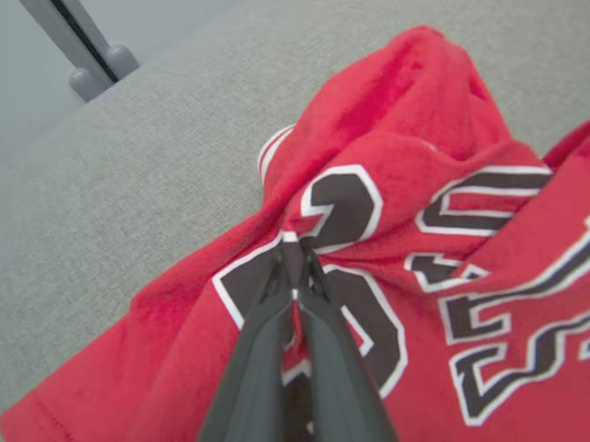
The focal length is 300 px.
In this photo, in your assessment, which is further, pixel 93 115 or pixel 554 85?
pixel 93 115

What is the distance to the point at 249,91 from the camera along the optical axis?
20.8 cm

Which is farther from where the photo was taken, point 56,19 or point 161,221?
point 56,19

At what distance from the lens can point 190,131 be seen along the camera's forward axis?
0.199 meters

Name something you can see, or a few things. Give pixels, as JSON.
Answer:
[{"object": "jersey", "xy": [399, 123]}]

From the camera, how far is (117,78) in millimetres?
546

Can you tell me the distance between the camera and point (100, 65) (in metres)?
0.533

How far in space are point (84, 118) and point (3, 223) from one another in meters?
0.098

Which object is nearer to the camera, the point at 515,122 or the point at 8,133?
the point at 515,122

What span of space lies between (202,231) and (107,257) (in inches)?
2.18

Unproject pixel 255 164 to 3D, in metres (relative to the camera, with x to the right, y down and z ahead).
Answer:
(-0.023, -0.032, 0.176)

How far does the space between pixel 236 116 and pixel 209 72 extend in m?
0.060

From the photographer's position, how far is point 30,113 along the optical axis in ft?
1.607

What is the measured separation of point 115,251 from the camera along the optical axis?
0.165 metres

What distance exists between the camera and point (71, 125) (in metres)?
0.239

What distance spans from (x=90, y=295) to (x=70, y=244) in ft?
0.127

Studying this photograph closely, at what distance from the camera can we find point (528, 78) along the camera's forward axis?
179mm

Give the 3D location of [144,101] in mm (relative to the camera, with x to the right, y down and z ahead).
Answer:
(-112, -90, 228)
